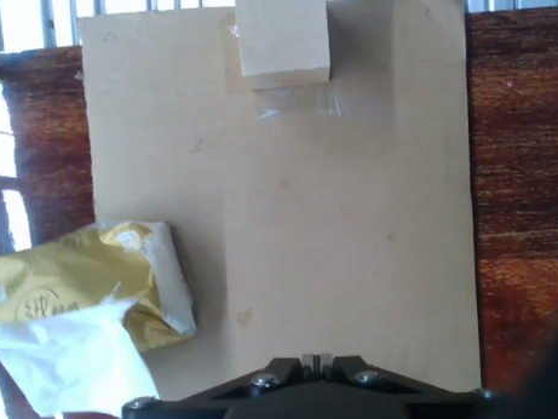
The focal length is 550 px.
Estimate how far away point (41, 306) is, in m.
0.365
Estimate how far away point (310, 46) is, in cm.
36.0
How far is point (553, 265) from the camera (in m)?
0.442
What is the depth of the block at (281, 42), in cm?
36.1
